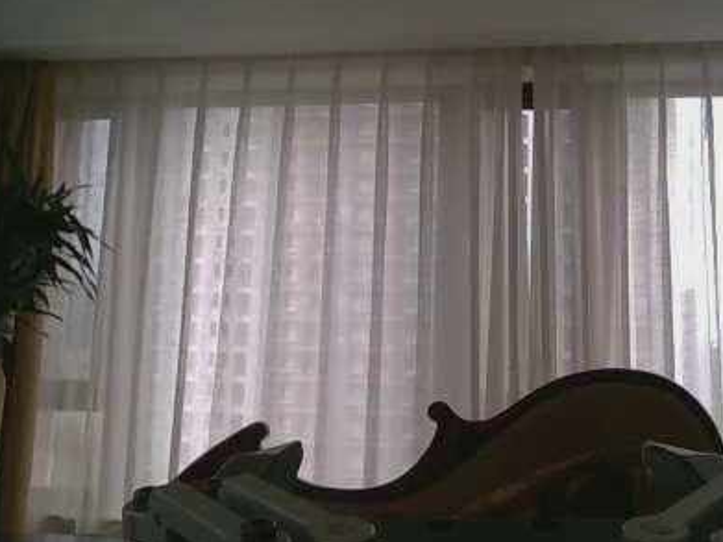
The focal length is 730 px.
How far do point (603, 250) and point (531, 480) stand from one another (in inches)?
46.24

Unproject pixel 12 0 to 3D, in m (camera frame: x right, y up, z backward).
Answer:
(-1.141, 0.890, -2.527)

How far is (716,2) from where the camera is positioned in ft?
7.265

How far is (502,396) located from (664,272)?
0.763 m

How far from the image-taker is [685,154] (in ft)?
8.707

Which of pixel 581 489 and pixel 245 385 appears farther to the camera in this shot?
pixel 245 385

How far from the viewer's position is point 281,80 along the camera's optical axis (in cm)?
302.8

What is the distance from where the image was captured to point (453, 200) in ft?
9.164

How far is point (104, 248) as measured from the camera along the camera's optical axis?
3083 millimetres

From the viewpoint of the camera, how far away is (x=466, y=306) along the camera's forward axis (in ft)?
8.902

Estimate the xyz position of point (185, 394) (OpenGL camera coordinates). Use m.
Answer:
(-0.675, -0.483, -2.892)

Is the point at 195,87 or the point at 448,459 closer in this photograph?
the point at 448,459

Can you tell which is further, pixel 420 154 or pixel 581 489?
pixel 420 154

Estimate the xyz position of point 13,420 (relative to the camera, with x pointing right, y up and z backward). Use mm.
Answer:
(-1331, -580, -2923)

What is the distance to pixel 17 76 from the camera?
312.5cm

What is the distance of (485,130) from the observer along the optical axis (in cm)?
282.0

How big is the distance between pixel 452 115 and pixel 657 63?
82.8 cm

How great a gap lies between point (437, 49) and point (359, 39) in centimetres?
29.8

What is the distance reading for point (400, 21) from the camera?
2.511m

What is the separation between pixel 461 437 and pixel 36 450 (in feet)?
6.123

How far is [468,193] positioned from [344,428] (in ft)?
3.321
